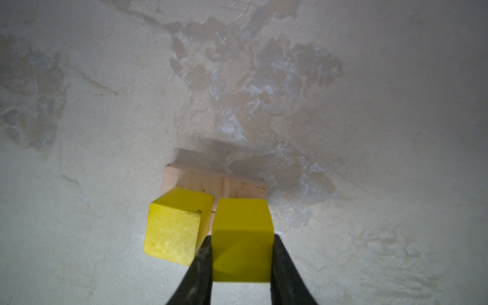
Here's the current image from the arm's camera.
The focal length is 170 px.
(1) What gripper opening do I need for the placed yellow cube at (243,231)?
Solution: 3.0 centimeters
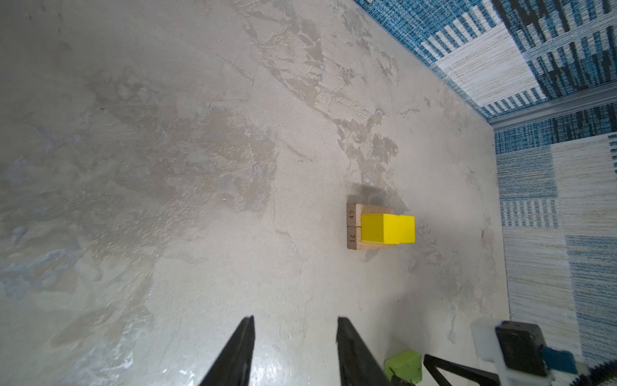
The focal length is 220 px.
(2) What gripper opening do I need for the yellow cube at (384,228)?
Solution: 2.9 centimeters
